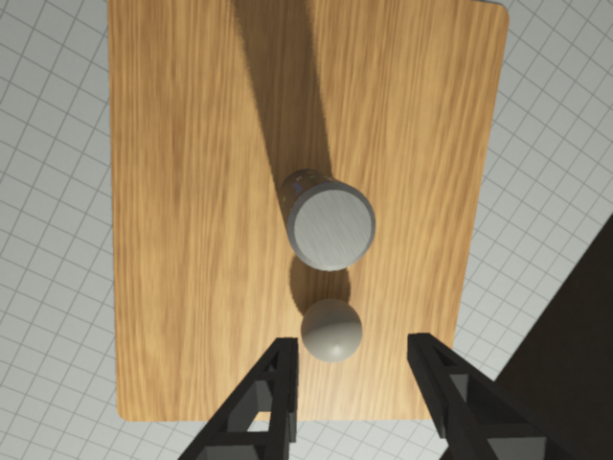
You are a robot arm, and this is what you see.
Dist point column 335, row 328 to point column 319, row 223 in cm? 13.7 cm
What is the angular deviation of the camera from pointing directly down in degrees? 14 degrees
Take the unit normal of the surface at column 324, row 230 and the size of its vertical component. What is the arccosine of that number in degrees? 0 degrees
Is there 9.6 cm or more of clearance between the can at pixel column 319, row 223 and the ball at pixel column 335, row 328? nope
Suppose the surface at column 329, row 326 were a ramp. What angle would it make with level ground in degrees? 36 degrees
